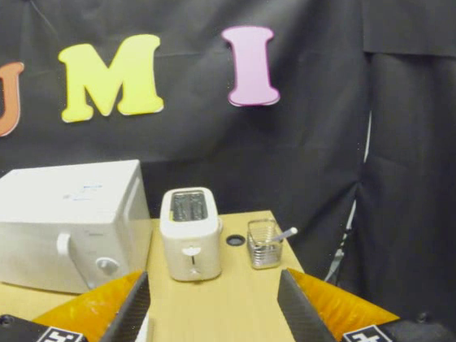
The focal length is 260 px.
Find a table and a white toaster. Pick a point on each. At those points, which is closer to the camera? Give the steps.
Table: pixel (216, 314), depth ≈ 47.6 cm
White toaster: pixel (189, 234), depth ≈ 52.9 cm
Compare the depths: 47.6 < 52.9
Closer: table
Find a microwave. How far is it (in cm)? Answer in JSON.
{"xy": [54, 226], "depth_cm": 41.3}
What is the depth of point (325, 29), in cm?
70.8
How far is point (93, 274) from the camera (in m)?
0.468
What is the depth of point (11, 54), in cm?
63.2
